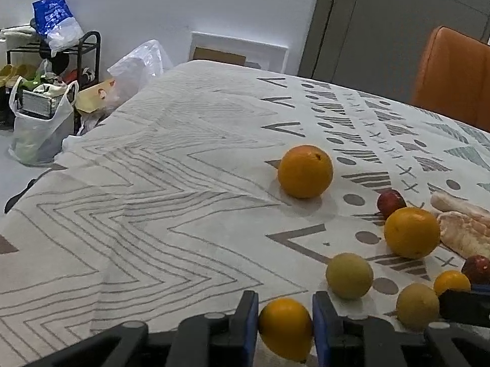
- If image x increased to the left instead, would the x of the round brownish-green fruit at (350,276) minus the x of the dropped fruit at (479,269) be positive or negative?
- positive
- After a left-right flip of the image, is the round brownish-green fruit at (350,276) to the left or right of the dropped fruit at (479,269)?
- right
